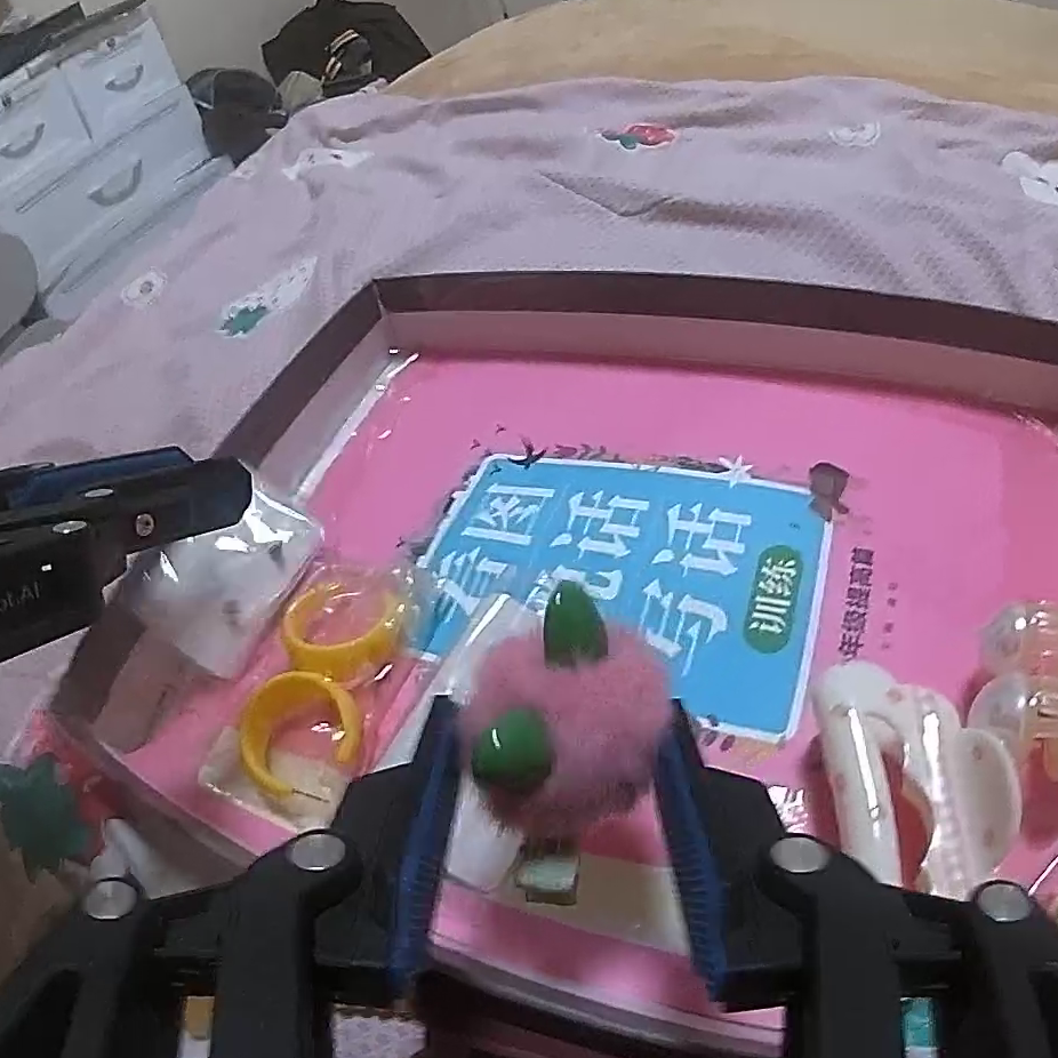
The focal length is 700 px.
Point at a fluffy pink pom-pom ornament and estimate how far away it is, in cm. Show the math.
Pixel: (564, 715)
Endpoints: (485, 799), (648, 646)
Apparent span = √((648 - 485)² + (799 - 646)²) = 224 px
Physical span ≈ 3.8 cm
Depth = focal length × physical span / apparent span = 700 × 3.8 / 224 = 11.9 cm
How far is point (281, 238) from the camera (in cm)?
43.1
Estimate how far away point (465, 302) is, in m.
0.283
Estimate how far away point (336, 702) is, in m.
0.185
